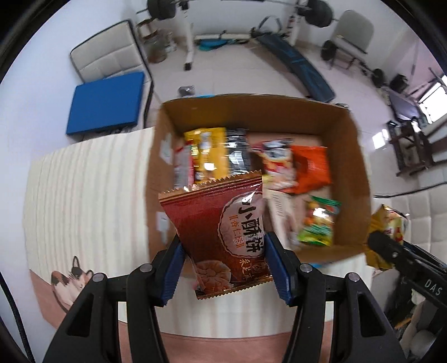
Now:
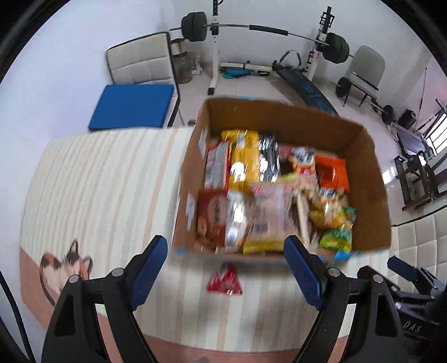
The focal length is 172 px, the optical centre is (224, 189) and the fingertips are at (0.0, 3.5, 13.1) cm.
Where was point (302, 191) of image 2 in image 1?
[275, 189]
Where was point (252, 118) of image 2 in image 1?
[216, 115]
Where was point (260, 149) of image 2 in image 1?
[228, 147]
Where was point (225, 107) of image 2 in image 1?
[183, 108]
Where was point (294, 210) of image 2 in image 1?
[267, 209]
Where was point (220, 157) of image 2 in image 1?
[185, 162]
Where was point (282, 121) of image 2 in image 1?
[248, 112]
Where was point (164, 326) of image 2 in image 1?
[163, 321]
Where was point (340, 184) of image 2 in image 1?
[320, 175]
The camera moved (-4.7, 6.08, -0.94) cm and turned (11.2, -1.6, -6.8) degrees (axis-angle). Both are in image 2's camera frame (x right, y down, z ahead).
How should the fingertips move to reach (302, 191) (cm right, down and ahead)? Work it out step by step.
Match in image 1: (275, 189)
Lens distortion: small
Corrected for the turn = (275, 189) rotated by (-11.2, 1.6, 6.8) degrees = (279, 230)
Disparity in y = 230 - 191 = 39 px
Pixels from centre = 230 - 189 = 41 px
Depth = (focal length * move down - pixels from centre * move ahead) / disparity = (172 * 6.08 - 41 * (-0.94)) / 39 = (1045.76 - (-38.54)) / 39 = 1084.3 / 39 = 27.8 cm
Right of the camera ~ 13.7 cm
Down from the camera ~ 0.3 cm
From the fingertips = (right, down, depth) - fingertips = (13.7, 0.3, 27.8) - (0.0, 3.5, 13.1) = (13.7, -3.2, 14.7) cm
If I closed now, would that point be between the fingertips? no
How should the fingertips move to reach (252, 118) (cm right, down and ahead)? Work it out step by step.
Match in image 1: (216, 115)
Lens distortion: small
Corrected for the turn = (216, 115) rotated by (-11.2, 1.6, 6.8) degrees = (228, 152)
Disparity in y = 152 - 118 = 34 px
Pixels from centre = 152 - 189 = -37 px
Depth = (focal length * move down - pixels from centre * move ahead) / disparity = (172 * 6.08 - (-37) * (-0.94)) / 34 = (1045.76 - 34.78) / 34 = 1010.98 / 34 = 29.7 cm
Right of the camera ~ 5.2 cm
Down from the camera ~ -13.2 cm
From the fingertips = (right, down, depth) - fingertips = (5.2, -13.2, 29.7) - (0.0, 3.5, 13.1) = (5.2, -16.7, 16.6) cm
If I closed now, would that point be between the fingertips? no
